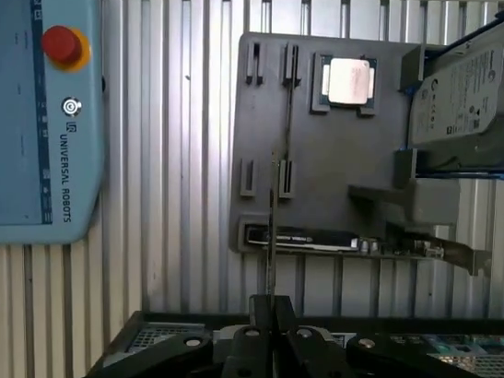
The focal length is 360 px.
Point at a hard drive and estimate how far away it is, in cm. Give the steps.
Pixel: (473, 112)
Edges: (471, 175), (473, 37)
Size in the image = sqrt((473 - 471)**2 + (175 - 37)**2) = 138 px
True size ~ 10.3 cm
Distance = focal length * true size / size in the image = 360 * 10.3 / 138 = 26.9 cm
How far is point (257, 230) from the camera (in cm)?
32.2
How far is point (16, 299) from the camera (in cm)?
36.7
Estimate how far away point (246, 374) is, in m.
0.09
